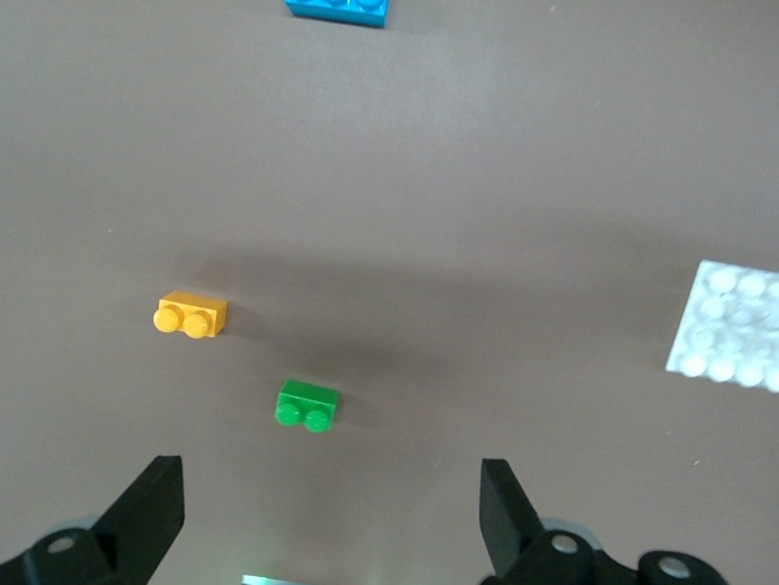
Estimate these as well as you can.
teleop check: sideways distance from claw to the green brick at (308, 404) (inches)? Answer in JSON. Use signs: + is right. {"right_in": -2.1}
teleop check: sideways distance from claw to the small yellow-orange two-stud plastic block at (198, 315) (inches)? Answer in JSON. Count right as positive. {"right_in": -6.5}
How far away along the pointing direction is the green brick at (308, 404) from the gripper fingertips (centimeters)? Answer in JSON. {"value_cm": 37.6}
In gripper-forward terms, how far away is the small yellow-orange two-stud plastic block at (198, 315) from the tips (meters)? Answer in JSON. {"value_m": 0.358}
